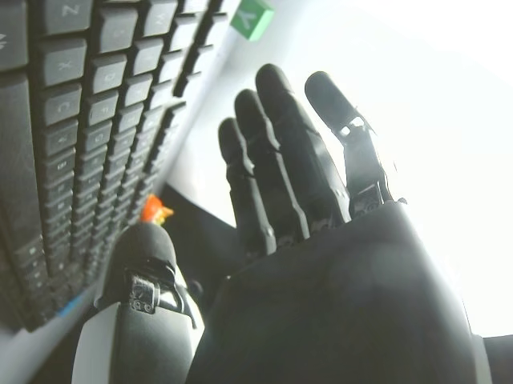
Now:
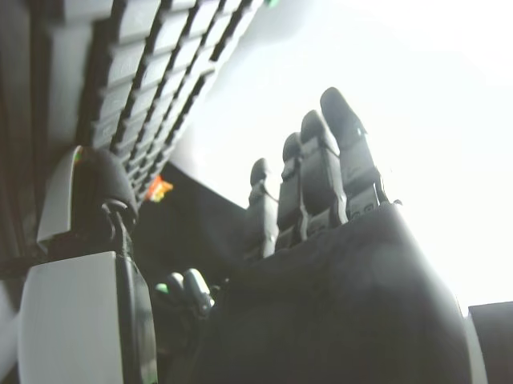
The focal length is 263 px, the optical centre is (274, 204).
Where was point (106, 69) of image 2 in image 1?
[40, 112]
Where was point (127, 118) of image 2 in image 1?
[83, 153]
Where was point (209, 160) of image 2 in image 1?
[209, 184]
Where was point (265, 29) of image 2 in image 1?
[257, 60]
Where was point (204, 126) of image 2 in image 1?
[204, 152]
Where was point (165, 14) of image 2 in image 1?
[96, 60]
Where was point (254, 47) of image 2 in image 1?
[247, 77]
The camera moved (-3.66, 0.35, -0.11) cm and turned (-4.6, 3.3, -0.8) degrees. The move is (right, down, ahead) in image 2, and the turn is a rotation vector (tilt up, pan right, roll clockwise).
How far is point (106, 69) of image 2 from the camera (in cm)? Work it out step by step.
In image 1: (40, 112)
Lens distortion: small
Corrected for the turn = (40, 112) rotated by (4.6, -3.3, 0.8) degrees = (4, 78)
Shift in x = 4 − 106 = -102 px
Pixels from centre = 4 − 274 = -270 px
Depth = (focal length × move right − pixels from centre × move ahead) ÷ shift = (263 × (-3.66) − (-270) × (-0.11)) ÷ (-102) = (-962.58 − 29.7) ÷ (-102) = -992.28 ÷ (-102) = 9.7 cm
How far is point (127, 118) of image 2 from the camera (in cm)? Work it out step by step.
In image 1: (83, 153)
Lens distortion: small
Corrected for the turn = (83, 153) rotated by (4.6, -3.3, 0.8) degrees = (56, 125)
Shift in x = 56 − 127 = -71 px
Pixels from centre = 56 − 274 = -218 px
Depth = (focal length × move right − pixels from centre × move ahead) ÷ shift = (263 × (-3.66) − (-218) × (-0.11)) ÷ (-71) = (-962.58 − 23.98) ÷ (-71) = -986.56 ÷ (-71) = 13.9 cm
